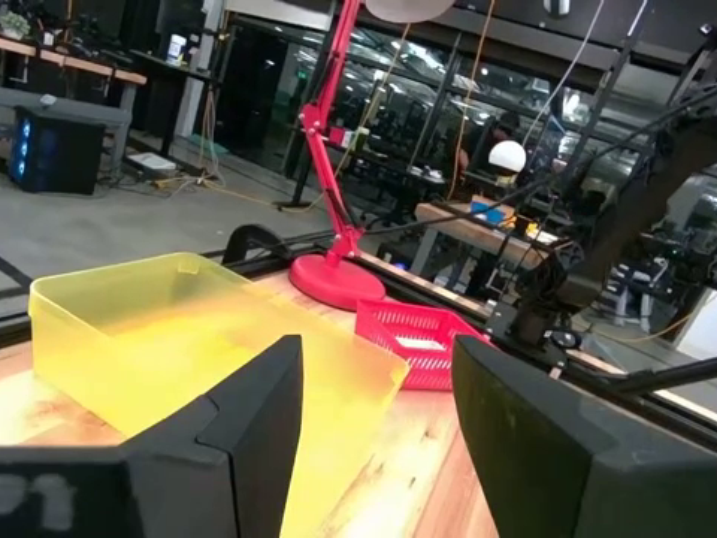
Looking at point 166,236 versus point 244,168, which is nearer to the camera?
point 166,236

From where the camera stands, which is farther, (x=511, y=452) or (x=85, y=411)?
(x=85, y=411)

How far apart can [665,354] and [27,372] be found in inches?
151.06

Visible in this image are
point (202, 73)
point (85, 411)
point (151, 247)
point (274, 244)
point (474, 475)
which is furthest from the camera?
point (202, 73)

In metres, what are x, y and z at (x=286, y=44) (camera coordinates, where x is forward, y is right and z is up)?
(4.204, -0.636, 1.963)

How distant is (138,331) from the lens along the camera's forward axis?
16.77 inches

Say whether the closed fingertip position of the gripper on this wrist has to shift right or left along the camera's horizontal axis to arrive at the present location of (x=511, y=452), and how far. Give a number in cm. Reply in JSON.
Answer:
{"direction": "right", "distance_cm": 2.0}

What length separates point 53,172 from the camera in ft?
9.10

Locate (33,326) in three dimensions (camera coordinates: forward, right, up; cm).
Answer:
(31.9, -22.3, -3.9)

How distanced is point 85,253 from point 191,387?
219.1 cm

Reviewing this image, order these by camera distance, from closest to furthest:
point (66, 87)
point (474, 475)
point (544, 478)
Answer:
1. point (544, 478)
2. point (474, 475)
3. point (66, 87)

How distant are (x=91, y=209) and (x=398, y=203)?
1923mm

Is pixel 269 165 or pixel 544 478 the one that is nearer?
pixel 544 478

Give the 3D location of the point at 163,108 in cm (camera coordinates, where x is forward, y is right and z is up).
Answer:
(375.0, -154.1, 126.8)

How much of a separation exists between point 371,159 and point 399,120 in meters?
0.50

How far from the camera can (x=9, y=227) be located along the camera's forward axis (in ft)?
7.27

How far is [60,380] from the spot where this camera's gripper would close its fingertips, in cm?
30.8

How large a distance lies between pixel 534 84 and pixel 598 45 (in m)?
0.47

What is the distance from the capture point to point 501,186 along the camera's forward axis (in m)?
2.30

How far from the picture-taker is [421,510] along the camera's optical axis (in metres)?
0.35

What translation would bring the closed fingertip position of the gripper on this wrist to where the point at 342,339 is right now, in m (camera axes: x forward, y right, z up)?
(0.325, -0.020, -0.043)

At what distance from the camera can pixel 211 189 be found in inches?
160.39

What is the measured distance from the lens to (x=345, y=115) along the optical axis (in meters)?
3.94

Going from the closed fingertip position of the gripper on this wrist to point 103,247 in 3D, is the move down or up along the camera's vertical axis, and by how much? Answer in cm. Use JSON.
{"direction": "up", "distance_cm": 12.9}

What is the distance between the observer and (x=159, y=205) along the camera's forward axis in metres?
3.26

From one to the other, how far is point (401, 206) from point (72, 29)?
7.288ft

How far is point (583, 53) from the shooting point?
3449mm
